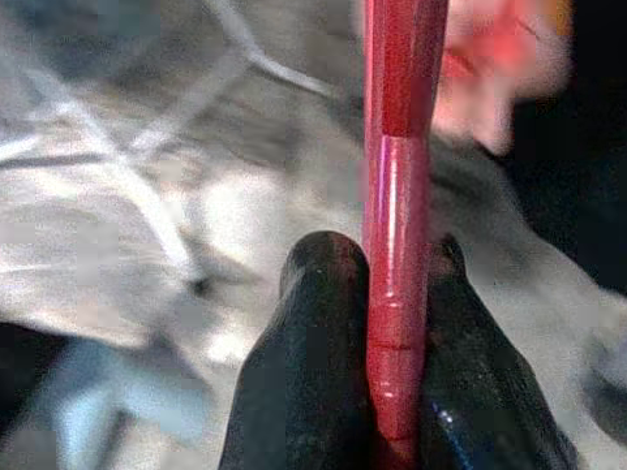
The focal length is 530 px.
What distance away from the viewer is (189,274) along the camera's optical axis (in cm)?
86.3

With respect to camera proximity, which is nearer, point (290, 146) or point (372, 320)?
point (372, 320)

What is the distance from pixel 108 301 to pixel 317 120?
1.655 ft

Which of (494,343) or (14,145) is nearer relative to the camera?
(494,343)

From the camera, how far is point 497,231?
2.944 ft

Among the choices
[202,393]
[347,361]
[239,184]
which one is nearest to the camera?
[347,361]

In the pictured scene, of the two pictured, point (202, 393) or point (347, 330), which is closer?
point (347, 330)

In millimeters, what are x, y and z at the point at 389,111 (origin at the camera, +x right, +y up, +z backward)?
(9, 14, -61)

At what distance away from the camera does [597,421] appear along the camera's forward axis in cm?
49.4

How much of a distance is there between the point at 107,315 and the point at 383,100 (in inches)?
35.53

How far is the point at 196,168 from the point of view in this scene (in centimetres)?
100.8

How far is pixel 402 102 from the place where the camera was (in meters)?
0.060

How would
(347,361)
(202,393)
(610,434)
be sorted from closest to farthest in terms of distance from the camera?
1. (347,361)
2. (610,434)
3. (202,393)

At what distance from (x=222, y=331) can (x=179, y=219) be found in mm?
229

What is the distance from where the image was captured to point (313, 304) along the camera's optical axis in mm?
68

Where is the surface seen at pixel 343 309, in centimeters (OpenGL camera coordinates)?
(0.4, -0.9, -6.8)

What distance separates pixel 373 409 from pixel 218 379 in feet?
2.609

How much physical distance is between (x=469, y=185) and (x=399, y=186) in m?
0.925

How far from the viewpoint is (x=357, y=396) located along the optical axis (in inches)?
2.32

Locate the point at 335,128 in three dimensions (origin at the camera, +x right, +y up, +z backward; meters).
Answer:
(0.044, 0.207, -1.028)

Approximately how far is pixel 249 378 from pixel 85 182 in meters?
1.052

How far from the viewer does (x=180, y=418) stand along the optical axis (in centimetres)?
70.8

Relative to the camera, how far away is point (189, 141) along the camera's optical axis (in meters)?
1.045
